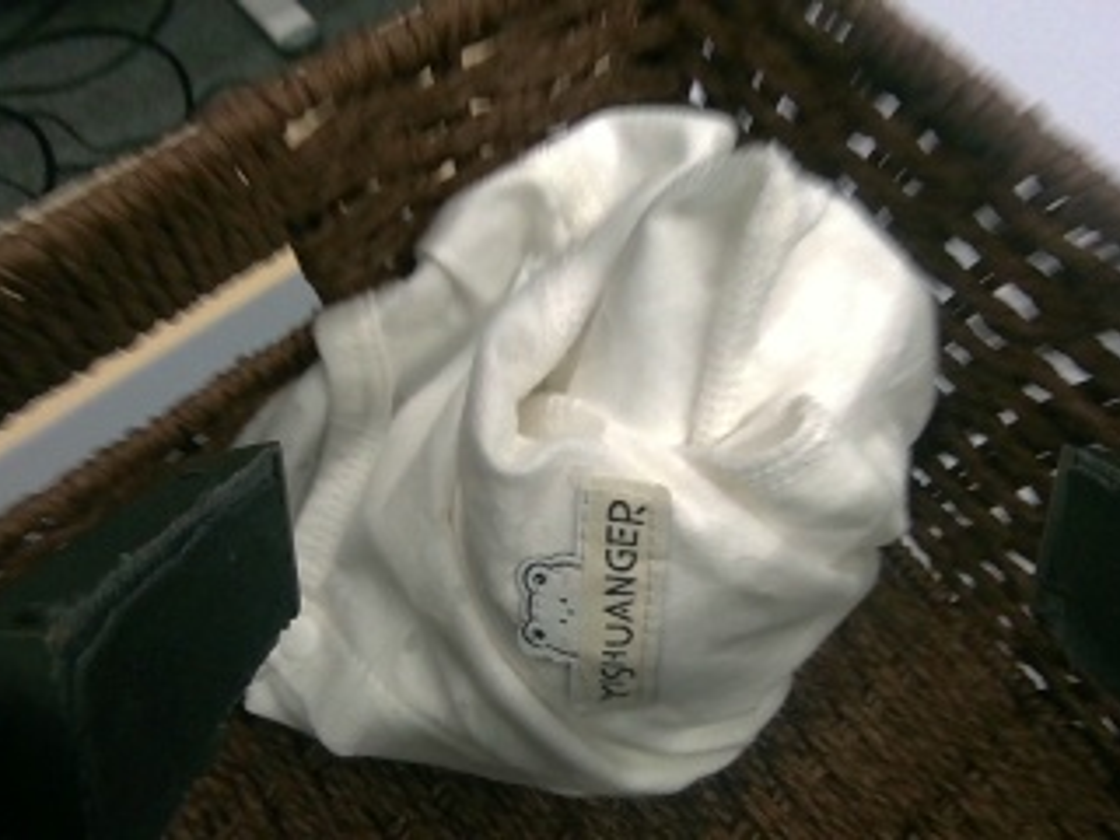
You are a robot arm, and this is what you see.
The width across the white garment works out to 0.103 meters.
The span of the sewn label seen at <624, 505> from edge to edge is 0.011 meters.
Measured from the camera, the white garment is 0.109 meters away.
Along the camera's viewing axis, the wicker basket is 0.179 meters out.
